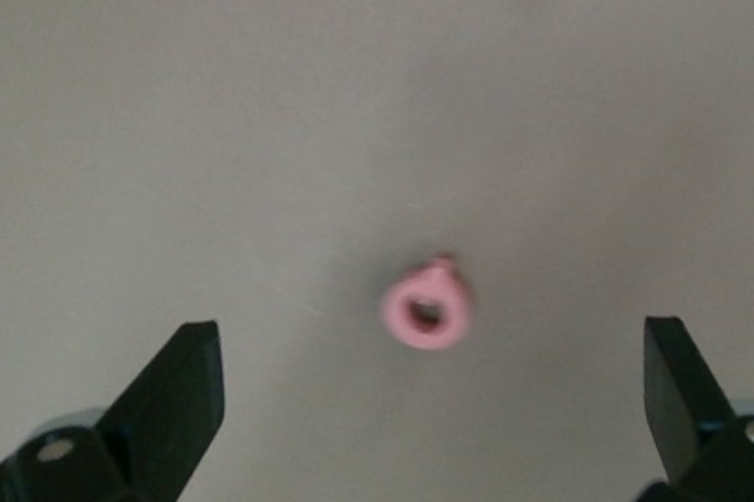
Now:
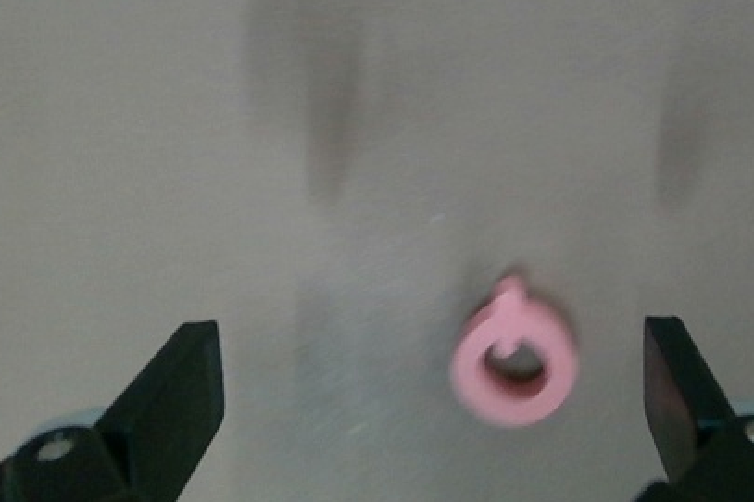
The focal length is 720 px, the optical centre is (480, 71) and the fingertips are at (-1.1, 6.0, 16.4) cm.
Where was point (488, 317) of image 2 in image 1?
[418, 278]
